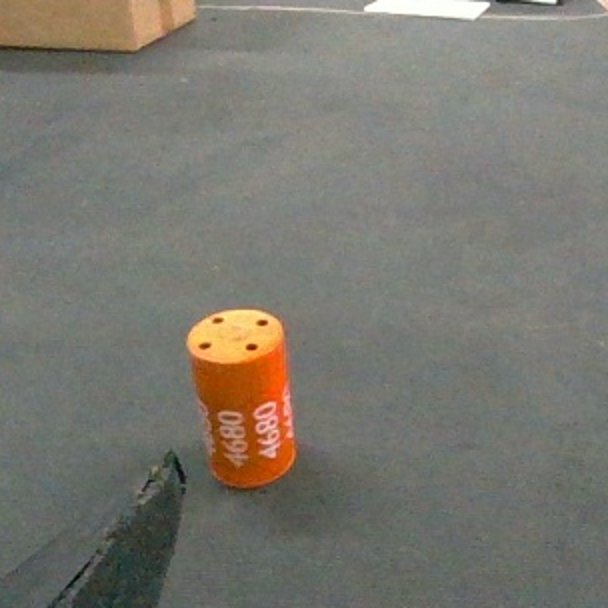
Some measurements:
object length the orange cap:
4 inches
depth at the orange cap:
15 inches
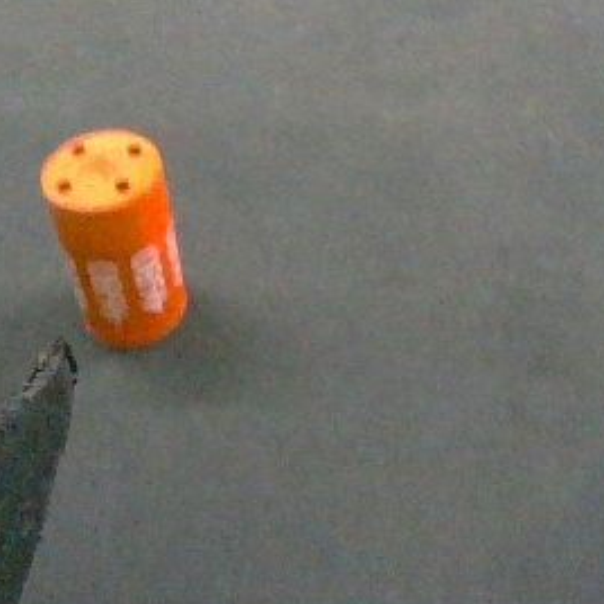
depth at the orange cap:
13 inches
